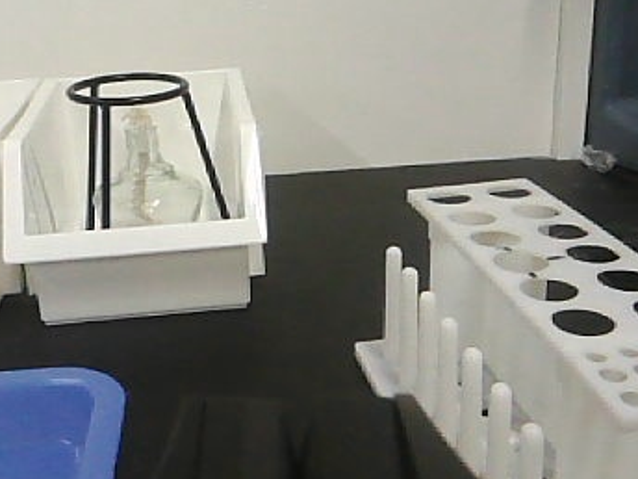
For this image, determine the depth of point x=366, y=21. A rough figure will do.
81 centimeters

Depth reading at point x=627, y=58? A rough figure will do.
82 centimeters

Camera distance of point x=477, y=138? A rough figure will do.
86 centimeters

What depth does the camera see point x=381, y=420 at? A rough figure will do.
10 centimeters

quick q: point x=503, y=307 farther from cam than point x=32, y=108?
No

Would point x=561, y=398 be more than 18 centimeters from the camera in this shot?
Yes

